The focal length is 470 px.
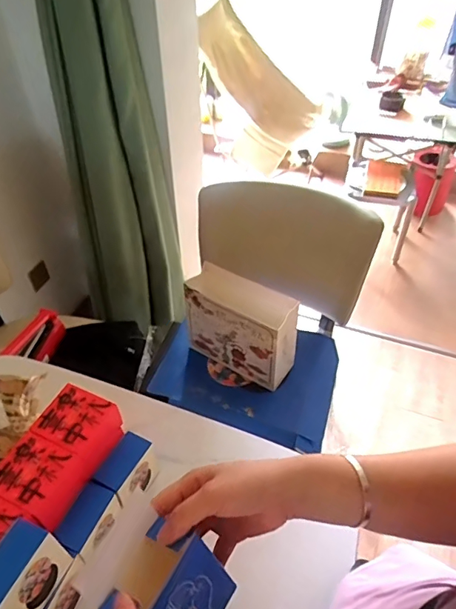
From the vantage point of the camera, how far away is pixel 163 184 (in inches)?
58.39

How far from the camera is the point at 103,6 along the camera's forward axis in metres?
1.13

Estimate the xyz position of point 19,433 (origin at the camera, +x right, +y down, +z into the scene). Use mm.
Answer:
(-340, 209, 744)

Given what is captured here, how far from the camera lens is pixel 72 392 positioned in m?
0.65

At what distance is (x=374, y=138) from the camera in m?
2.22

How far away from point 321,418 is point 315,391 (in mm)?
75

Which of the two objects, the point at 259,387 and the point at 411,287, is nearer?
the point at 259,387

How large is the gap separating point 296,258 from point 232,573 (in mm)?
811

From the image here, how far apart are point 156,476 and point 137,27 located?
43.56 inches

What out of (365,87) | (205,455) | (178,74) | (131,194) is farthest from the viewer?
(365,87)

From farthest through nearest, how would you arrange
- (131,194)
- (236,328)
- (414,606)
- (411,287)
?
1. (411,287)
2. (131,194)
3. (236,328)
4. (414,606)

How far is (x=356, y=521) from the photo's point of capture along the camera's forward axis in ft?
1.32

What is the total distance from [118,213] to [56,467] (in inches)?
39.74

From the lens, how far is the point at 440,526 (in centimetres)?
40.2

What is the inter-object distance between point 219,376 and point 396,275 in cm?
116.4

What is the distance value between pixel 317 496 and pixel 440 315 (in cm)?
161.7

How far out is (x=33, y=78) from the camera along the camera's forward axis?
134.6 cm

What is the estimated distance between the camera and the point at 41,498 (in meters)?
0.55

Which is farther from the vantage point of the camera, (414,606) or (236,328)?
(236,328)

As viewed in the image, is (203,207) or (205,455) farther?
(203,207)

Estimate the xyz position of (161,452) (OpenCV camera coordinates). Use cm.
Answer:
(-10.8, 24.0, 74.9)

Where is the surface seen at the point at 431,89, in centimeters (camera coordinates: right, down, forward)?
(89.9, -94.6, 219.6)

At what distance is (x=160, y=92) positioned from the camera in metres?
1.34
